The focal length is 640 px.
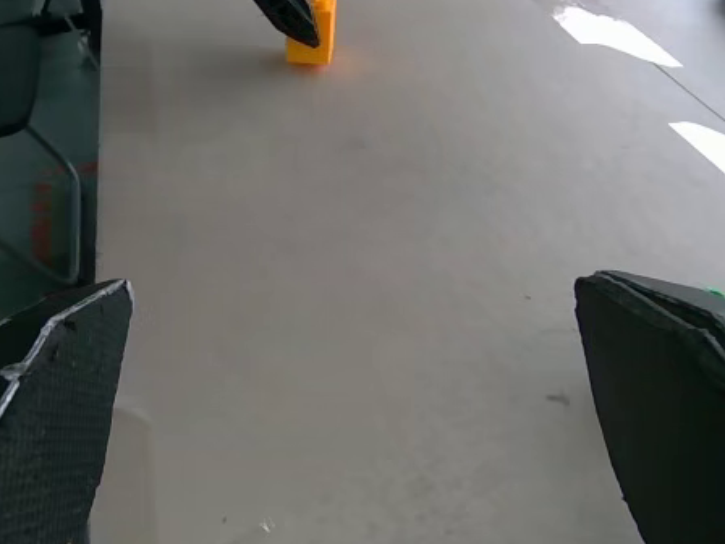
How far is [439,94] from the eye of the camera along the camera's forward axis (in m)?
0.410

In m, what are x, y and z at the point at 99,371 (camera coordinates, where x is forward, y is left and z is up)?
(0.085, 0.036, -0.014)

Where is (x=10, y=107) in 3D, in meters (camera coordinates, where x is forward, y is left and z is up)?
(0.760, 0.449, 0.209)

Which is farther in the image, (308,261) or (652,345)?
(308,261)

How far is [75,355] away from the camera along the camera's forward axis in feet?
0.251

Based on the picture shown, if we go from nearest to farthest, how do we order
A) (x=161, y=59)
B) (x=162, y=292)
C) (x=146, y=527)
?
(x=146, y=527), (x=162, y=292), (x=161, y=59)

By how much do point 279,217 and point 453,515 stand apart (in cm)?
16.2

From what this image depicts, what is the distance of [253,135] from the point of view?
0.366 metres

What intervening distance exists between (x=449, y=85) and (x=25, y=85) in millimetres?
634

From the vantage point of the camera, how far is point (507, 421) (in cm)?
24.7

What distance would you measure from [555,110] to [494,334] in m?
0.195

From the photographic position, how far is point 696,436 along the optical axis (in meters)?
0.074

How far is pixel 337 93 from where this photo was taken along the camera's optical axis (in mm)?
403

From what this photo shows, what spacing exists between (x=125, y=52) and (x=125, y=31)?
0.033 m

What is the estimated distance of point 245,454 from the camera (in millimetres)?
228

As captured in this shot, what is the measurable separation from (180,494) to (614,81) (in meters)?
0.382

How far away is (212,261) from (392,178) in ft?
0.364

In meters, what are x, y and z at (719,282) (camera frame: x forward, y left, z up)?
(0.310, -0.164, -0.004)

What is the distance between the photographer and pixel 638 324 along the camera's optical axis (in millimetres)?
84

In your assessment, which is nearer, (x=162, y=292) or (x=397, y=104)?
(x=162, y=292)

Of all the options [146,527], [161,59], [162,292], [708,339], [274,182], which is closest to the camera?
[708,339]

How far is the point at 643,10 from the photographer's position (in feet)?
1.719
